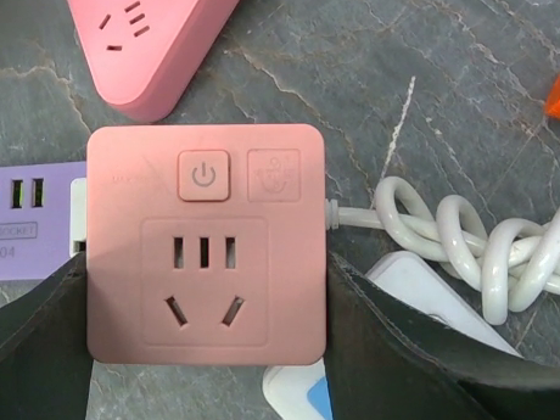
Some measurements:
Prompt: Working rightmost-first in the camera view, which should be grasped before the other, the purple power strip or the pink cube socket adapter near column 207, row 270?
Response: the pink cube socket adapter

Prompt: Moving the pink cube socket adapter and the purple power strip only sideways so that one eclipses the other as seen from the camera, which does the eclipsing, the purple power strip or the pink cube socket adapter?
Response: the pink cube socket adapter

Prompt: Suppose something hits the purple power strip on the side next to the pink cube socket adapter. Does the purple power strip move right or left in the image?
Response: left

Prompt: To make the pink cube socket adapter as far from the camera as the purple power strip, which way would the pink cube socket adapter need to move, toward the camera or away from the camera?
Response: away from the camera

